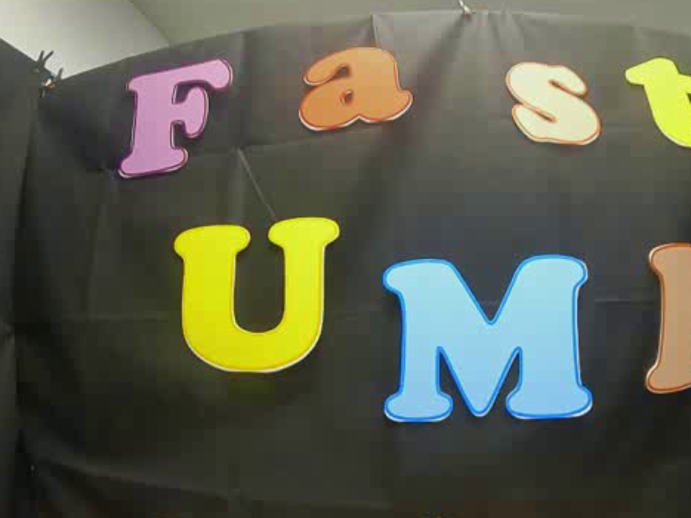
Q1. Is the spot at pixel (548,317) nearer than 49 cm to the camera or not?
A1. no

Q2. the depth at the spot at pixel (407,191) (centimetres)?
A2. approximately 87.9 cm

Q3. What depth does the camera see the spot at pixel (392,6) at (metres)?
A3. approximately 2.246 m

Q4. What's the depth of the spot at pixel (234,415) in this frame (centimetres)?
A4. approximately 79.7 cm

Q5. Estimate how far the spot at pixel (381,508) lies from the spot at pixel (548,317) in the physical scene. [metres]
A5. approximately 0.482 m

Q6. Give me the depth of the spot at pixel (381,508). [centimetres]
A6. approximately 73.5 cm

